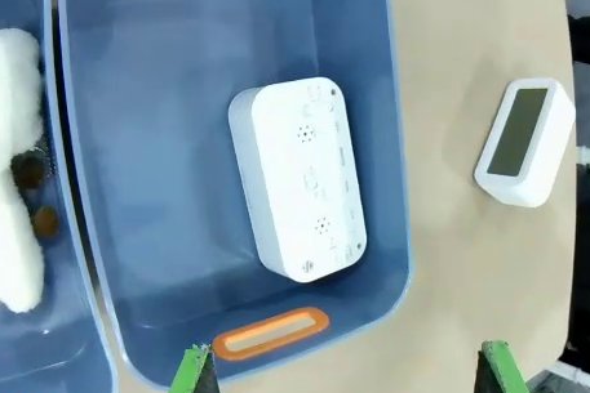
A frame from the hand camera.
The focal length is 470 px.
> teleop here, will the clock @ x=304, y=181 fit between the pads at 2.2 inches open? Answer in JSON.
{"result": false}
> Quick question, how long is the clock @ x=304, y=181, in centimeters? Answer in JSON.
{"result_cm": 13.7}
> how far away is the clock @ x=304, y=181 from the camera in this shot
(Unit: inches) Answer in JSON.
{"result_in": 12.3}
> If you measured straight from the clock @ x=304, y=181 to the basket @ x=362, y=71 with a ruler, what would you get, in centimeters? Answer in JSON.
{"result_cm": 8.8}
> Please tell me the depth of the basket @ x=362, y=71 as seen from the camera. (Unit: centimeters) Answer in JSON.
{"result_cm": 31.7}
